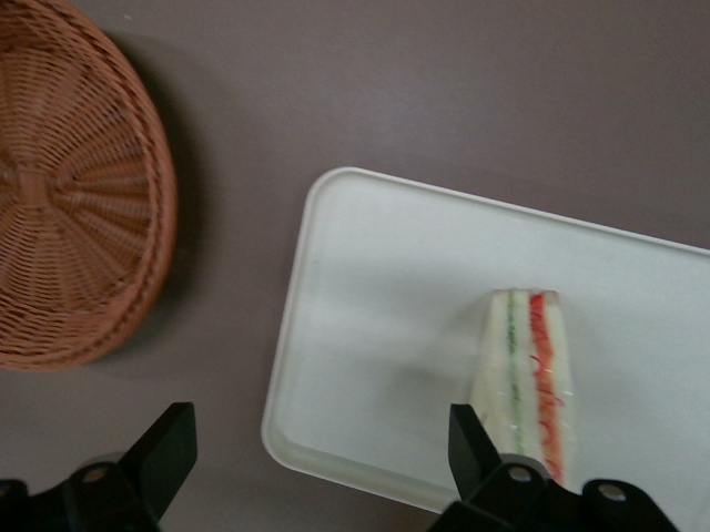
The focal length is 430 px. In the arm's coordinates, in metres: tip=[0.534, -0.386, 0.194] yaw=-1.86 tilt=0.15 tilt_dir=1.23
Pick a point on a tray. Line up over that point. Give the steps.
Tray: at (377, 334)
Going straight down, the gripper lands at: (377, 299)
Offset right in the picture ≈ 0.000 m
Offset up in the picture ≈ -0.029 m
Picture right, in the arm's axes = (cos(yaw), sin(yaw)) = (cos(-1.86), sin(-1.86)) = (-0.285, -0.958)
Picture up, in the arm's axes = (-sin(yaw), cos(yaw)) = (0.958, -0.285)
Move = offset right * picture right + offset up * picture up = 0.000 * (-0.285, -0.958) + (-0.029) * (0.958, -0.285) = (-0.028, 0.008) m
Goal = tip + move = (0.534, -0.386) + (-0.028, 0.008) = (0.506, -0.378) m
Distance to move = sqrt((-0.028)^2 + 0.008^2) = 0.029 m
Lined up before the move (within 0.02 m)? 0.029 >= 0.02, so no
